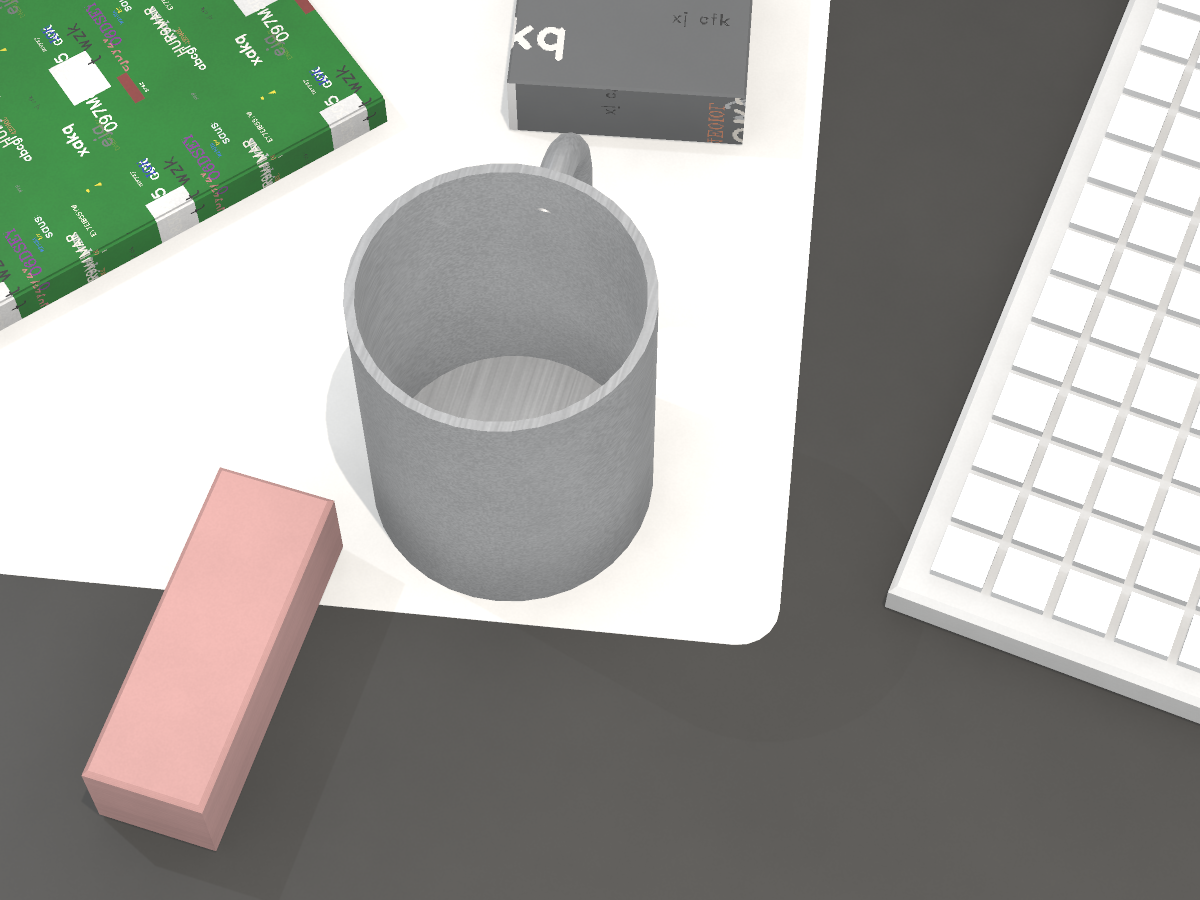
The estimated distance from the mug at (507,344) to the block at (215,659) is 14 centimeters.
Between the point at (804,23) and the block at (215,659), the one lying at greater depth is the point at (804,23).
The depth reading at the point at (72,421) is 83 centimeters.
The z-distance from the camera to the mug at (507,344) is 83 centimeters.
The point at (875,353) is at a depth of 84 centimeters.
